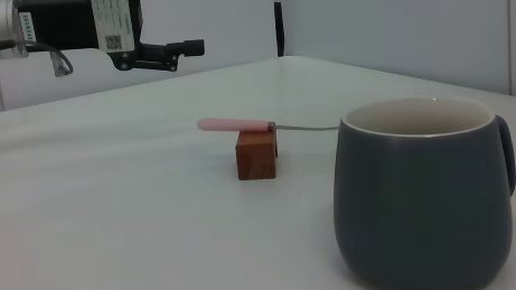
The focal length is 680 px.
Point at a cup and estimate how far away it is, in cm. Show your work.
Location: (425, 170)
Endpoints: (334, 193), (509, 201)
Size in the image = sqrt((509 - 334)**2 + (201 - 193)**2) = 175 px
True size ~ 8.8 cm
Depth = focal length * true size / size in the image = 680 * 8.8 / 175 = 34.2 cm
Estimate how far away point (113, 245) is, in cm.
43.8
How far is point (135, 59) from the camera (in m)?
0.572
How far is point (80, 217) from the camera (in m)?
0.487
